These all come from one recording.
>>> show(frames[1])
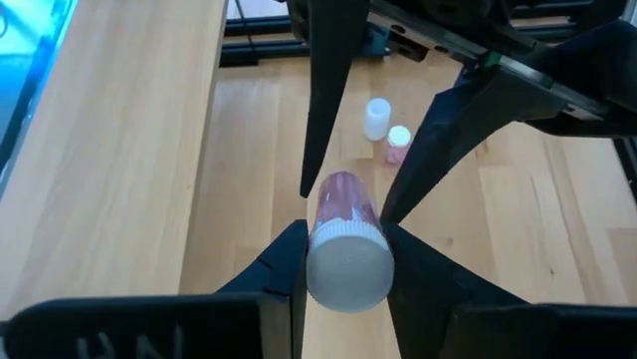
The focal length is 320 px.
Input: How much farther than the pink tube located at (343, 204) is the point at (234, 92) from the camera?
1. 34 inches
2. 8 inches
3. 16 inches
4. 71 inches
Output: 3
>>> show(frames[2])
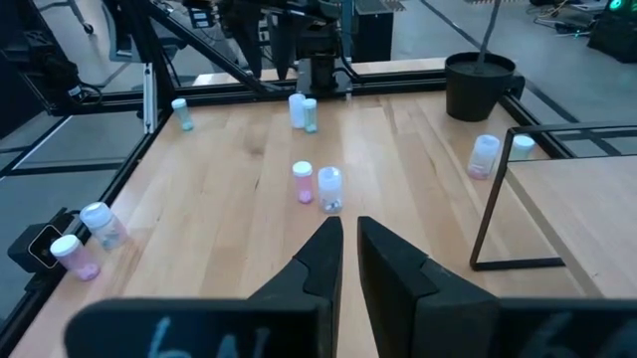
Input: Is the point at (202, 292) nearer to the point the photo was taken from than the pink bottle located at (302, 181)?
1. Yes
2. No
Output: 1
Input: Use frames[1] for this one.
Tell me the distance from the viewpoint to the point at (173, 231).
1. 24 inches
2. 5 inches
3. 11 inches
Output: 3
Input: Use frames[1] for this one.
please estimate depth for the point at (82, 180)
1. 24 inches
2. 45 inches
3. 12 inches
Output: 3
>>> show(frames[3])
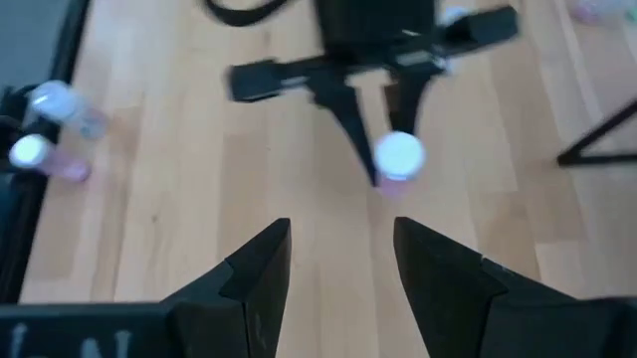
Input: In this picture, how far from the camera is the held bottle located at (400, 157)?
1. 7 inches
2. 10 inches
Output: 1
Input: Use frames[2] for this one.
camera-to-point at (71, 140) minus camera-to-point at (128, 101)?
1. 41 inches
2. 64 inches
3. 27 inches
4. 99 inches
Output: 2
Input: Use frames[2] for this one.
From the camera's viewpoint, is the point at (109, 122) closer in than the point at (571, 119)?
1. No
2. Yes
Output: 1
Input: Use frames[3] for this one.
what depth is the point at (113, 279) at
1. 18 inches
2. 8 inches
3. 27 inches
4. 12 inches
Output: 4
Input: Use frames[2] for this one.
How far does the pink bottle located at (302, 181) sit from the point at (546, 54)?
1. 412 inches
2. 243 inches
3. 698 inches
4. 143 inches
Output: 4
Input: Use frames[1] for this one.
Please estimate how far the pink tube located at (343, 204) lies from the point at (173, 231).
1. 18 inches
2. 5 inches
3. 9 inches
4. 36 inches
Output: 3
